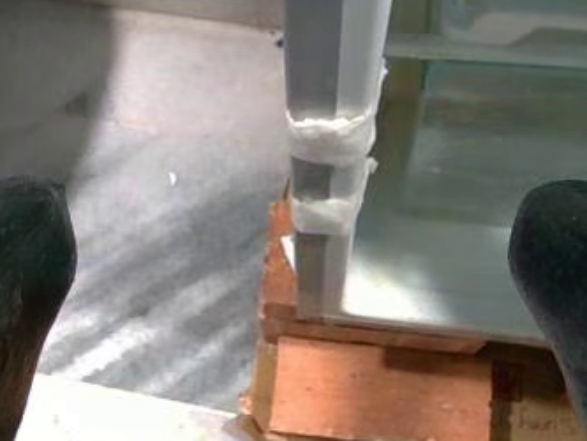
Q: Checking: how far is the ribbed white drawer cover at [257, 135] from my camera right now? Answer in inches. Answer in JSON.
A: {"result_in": null}
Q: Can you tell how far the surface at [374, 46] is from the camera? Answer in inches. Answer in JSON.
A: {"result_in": 9.1}
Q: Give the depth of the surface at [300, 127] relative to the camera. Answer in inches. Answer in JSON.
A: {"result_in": 10.6}
